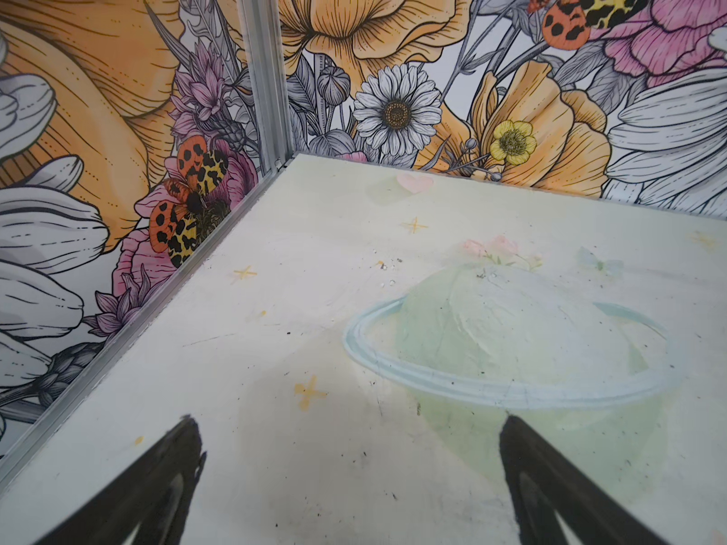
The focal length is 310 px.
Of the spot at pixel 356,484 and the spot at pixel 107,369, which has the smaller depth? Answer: the spot at pixel 356,484
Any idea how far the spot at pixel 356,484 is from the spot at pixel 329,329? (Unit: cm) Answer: 10.7 centimeters
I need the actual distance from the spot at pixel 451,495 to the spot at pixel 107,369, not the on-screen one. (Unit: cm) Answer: 26.2 centimeters
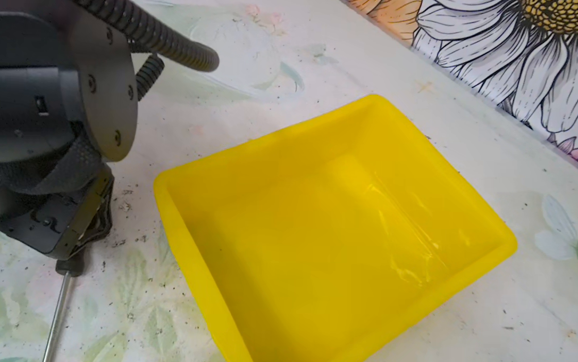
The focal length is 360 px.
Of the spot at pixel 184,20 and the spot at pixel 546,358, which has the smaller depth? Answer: the spot at pixel 546,358
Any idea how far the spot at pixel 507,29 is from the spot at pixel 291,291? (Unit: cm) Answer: 44.3 centimeters
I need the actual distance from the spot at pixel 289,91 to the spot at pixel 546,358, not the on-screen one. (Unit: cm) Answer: 36.5 centimeters
